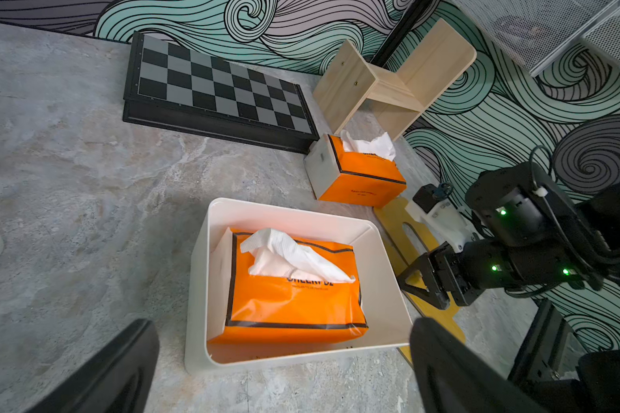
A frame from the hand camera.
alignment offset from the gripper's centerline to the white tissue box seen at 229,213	0.055 m left, 0.060 m down
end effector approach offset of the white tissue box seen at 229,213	0.163 m
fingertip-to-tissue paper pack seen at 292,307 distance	0.168 m
